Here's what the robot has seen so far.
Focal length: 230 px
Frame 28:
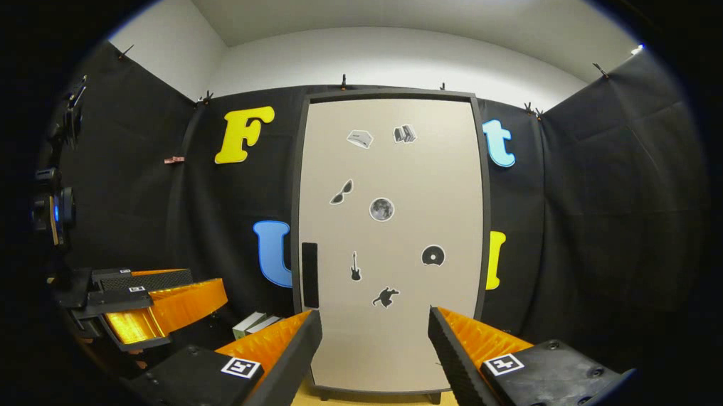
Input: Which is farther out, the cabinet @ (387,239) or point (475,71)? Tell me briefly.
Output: Point (475,71) is further away.
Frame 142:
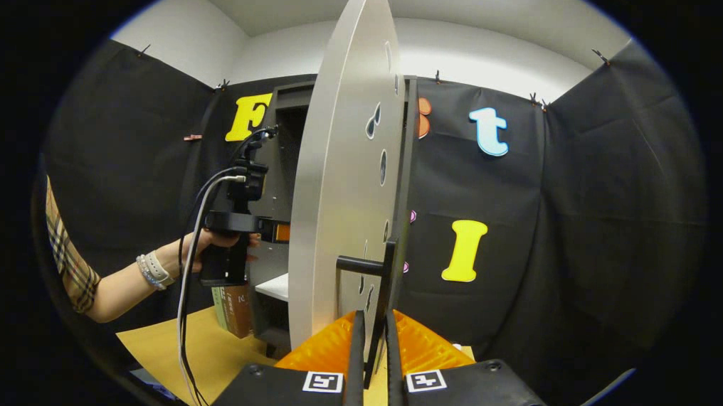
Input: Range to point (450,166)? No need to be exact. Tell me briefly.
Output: Close to 856 millimeters.
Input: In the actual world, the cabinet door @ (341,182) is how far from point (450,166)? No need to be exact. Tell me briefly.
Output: Straight line: 841 millimeters.
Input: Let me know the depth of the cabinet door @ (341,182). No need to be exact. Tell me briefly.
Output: Roughly 116 millimeters from the viewpoint.
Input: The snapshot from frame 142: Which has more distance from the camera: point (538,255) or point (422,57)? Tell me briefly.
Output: Point (422,57) is the more distant one.
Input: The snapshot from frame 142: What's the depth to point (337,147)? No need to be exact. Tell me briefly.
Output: Around 105 millimeters.
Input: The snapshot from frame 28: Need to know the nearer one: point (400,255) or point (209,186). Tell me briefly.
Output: Point (400,255) is nearer the lens.
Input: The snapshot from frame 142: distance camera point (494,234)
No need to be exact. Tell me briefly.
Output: Depth: 815 millimeters.
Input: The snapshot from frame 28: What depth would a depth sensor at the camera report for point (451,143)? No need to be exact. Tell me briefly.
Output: I'd estimate 396 millimeters.
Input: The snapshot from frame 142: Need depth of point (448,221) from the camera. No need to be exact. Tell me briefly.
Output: 854 millimeters from the camera.
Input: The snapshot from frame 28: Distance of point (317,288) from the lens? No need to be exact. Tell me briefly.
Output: The depth is 404 millimeters.
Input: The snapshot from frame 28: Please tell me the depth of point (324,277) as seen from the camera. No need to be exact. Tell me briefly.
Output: It's roughly 406 millimeters from the lens.
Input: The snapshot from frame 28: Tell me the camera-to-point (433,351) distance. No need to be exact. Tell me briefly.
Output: Point (433,351) sits about 355 millimeters away.
